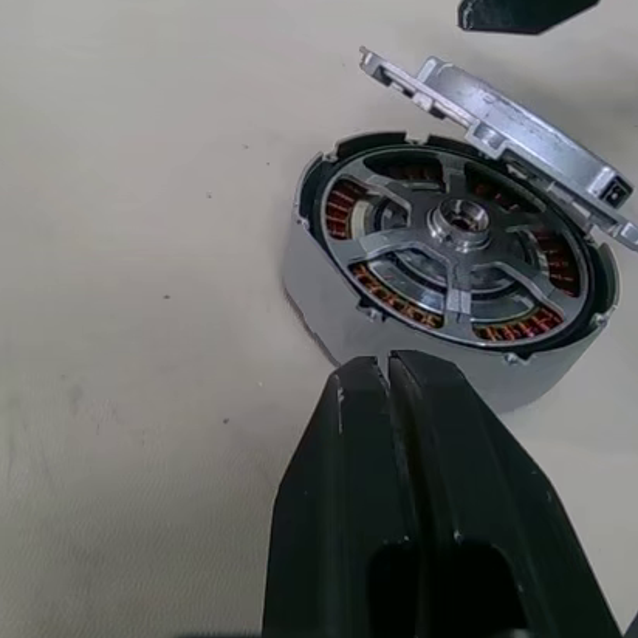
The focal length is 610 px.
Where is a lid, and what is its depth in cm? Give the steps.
Location: (504, 129)
Edges: (509, 165), (541, 119)
Size in the image = sqrt((541 - 509)^2 + (165 - 119)^2) = 56 px
Real size ≈ 1.1 cm
Distance from the camera = focal length * real size / size in the image = 610 * 1.1 / 56 = 12.0 cm
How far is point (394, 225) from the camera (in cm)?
16.1
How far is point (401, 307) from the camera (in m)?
0.144
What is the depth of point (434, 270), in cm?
15.3
